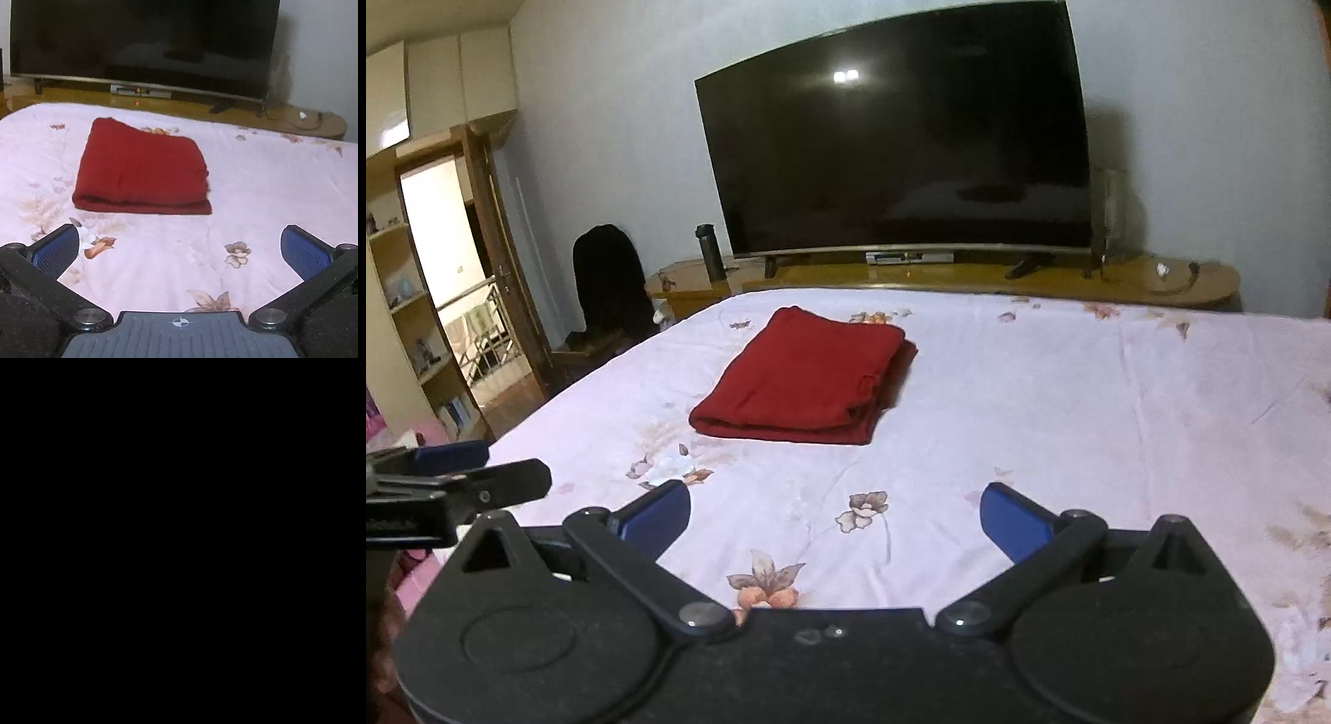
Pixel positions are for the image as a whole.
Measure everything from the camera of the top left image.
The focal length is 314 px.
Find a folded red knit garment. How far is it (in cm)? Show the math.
Location: (140, 171)
Endpoints: (80, 164), (206, 169)
Apparent size = √((206 - 80)² + (169 - 164)²) = 126 px
Physical size ≈ 22.4 cm
Depth = focal length × physical size / apparent size = 314 × 22.4 / 126 = 55.8 cm
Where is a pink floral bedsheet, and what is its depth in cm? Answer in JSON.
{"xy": [325, 181], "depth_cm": 65.7}
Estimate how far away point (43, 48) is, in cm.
121.6
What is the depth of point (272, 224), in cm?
49.2
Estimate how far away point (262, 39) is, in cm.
119.0
